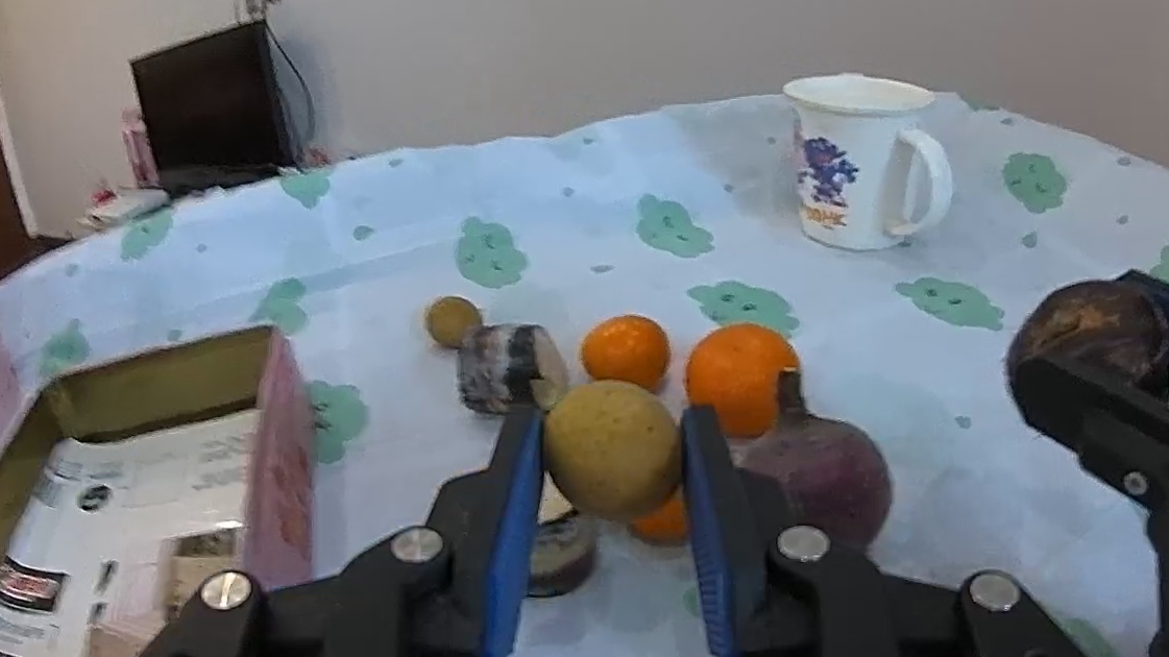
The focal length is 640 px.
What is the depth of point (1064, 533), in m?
0.167
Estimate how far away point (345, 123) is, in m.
1.646
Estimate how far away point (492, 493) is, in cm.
9.0
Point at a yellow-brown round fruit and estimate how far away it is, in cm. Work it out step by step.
Pixel: (609, 436)
Edge pixels: (612, 381), (612, 519)
Apparent size = 519 - 381 = 138 px
Actual size ~ 2.5 cm
Depth = focal length * actual size / apparent size = 640 * 2.5 / 138 = 11.6 cm
